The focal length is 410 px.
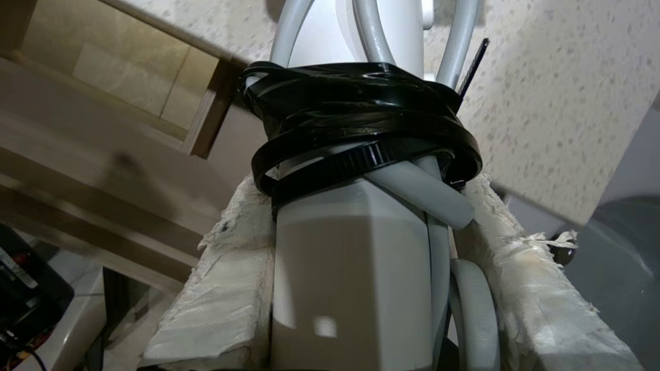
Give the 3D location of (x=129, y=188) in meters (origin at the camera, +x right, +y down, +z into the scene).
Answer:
(-0.390, 0.008, 0.782)

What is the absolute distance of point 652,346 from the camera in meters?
0.813

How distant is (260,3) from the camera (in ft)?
0.749

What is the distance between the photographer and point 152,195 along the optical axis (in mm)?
785

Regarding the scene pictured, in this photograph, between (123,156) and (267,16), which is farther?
(123,156)

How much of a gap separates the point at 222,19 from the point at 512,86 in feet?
0.569

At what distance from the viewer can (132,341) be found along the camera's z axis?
1.023m

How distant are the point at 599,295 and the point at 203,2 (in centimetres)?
95.6

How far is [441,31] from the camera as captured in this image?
23.7cm

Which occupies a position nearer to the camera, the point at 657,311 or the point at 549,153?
the point at 549,153

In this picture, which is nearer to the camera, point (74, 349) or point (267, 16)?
point (267, 16)

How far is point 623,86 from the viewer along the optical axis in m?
0.243

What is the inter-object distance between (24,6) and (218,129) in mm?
400

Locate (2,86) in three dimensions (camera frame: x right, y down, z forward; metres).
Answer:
(-0.613, -0.185, 0.755)

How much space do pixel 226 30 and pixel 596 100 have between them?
225mm

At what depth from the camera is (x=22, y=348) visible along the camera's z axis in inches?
31.66

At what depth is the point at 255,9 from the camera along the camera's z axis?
0.228 metres

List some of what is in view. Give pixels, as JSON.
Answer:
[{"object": "black strap", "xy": [364, 124]}]
